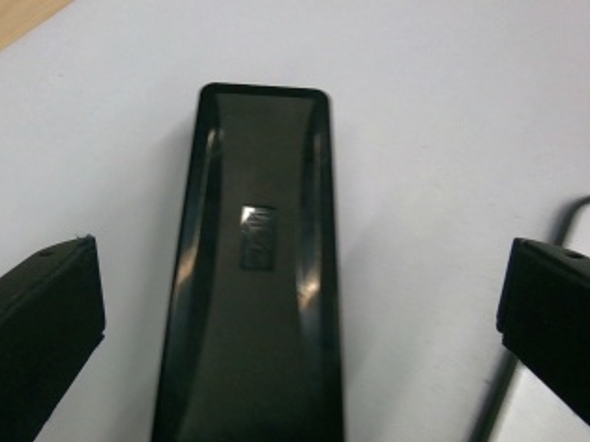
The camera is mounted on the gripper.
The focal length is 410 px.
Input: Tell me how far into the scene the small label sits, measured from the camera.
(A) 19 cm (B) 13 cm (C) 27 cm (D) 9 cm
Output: (B)
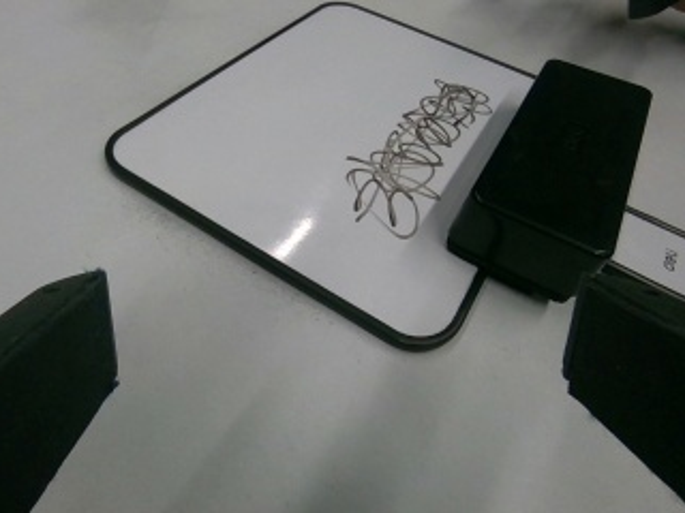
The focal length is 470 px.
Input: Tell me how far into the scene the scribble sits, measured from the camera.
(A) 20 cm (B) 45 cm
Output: (A)
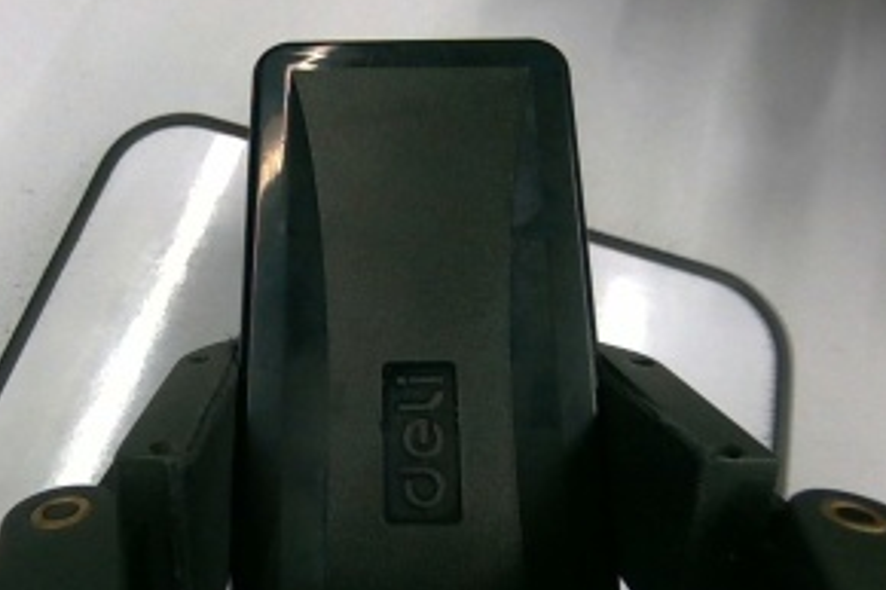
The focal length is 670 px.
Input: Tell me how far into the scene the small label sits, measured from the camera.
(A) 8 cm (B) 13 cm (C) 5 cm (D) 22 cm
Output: (A)
